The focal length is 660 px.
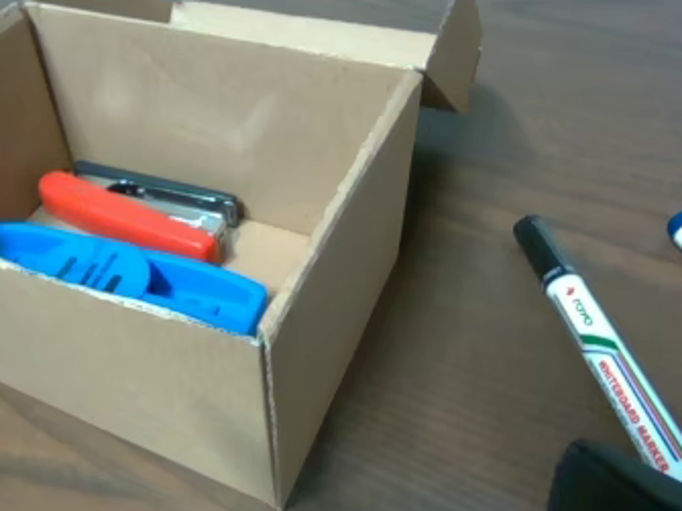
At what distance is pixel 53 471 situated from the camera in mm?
231

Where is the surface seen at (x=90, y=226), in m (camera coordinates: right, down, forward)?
(-0.120, -0.014, 0.302)

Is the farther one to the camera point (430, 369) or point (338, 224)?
point (430, 369)

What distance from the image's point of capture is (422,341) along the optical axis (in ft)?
0.927

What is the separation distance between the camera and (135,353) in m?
0.180

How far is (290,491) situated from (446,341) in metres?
0.093

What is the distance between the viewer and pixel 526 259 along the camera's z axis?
31.7cm

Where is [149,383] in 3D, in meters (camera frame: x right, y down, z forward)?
(-0.058, 0.039, 0.193)

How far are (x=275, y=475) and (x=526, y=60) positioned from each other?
1.088 ft

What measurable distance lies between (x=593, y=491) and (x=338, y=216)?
110 millimetres

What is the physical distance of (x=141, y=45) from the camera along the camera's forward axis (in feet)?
0.908

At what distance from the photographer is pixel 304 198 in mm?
302

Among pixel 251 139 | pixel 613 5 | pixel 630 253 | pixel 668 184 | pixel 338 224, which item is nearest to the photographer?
pixel 338 224

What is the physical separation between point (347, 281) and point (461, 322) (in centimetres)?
8.6

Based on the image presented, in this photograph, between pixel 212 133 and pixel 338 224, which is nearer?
pixel 338 224

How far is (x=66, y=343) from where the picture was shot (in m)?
0.197

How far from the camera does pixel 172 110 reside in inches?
11.62

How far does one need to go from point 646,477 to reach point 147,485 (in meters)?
0.187

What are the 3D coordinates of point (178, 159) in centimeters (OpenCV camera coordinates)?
(-8.0, -4.7, 31.4)

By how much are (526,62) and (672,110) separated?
0.088 m

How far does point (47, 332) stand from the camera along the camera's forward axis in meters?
0.196

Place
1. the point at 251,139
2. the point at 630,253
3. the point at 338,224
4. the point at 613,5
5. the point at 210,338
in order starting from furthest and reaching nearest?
the point at 613,5, the point at 630,253, the point at 251,139, the point at 338,224, the point at 210,338

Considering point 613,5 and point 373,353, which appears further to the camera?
point 613,5
